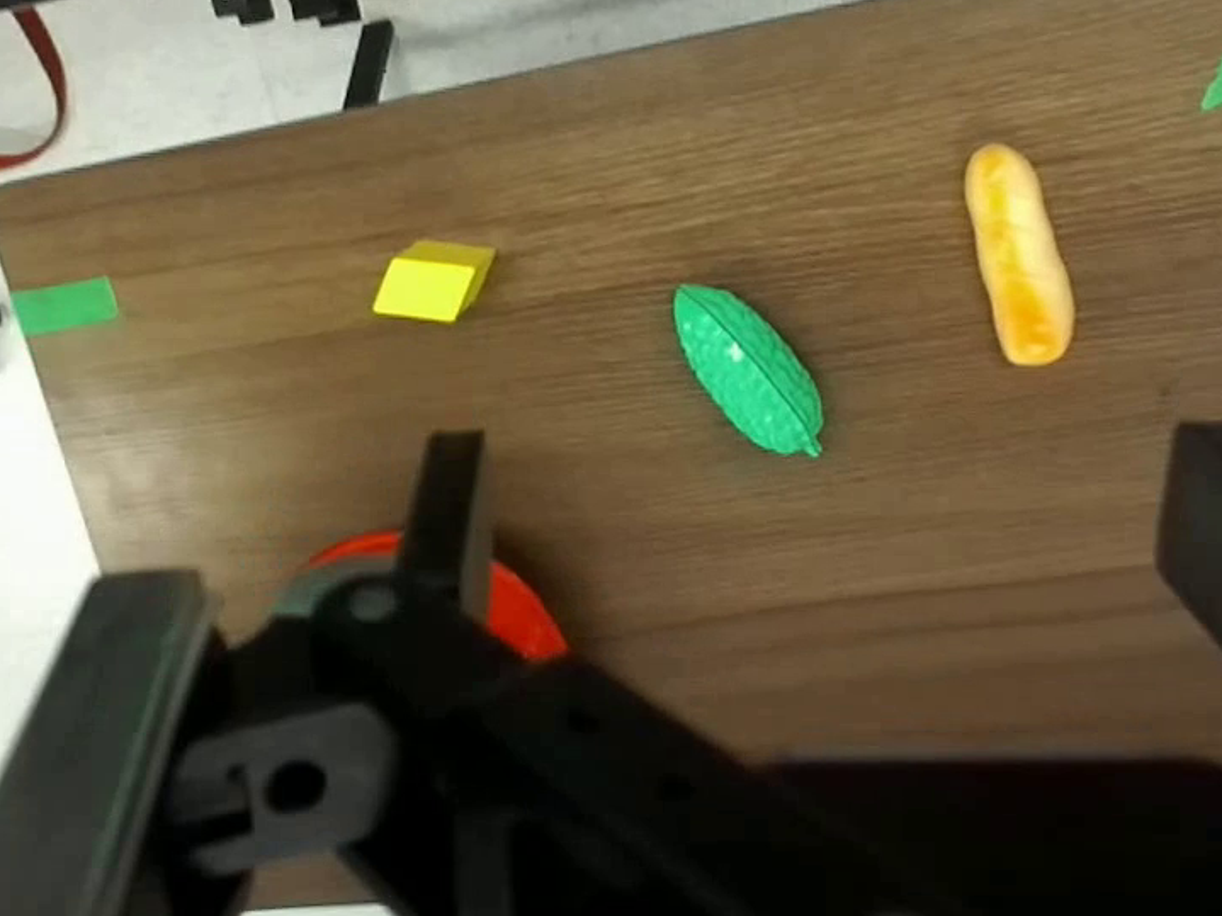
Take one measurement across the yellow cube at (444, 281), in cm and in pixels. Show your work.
True span ≈ 4.9 cm
Opposite edges: (385, 275), (481, 286)
Apparent span = √((481 − 385)² + (286 − 275)²) = 97 px
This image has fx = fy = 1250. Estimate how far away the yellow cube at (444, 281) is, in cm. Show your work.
Distance from the camera = focal length × true span ÷ apparent span = 1250 × 4.9 ÷ 97 = 63.1 cm
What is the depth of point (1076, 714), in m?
0.619
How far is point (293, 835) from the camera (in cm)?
11.6
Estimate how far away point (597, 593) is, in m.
0.646
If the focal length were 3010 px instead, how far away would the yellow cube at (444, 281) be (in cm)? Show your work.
Distance from the camera = focal length × true span ÷ apparent span = 3010 × 4.9 ÷ 97 = 152.1 cm
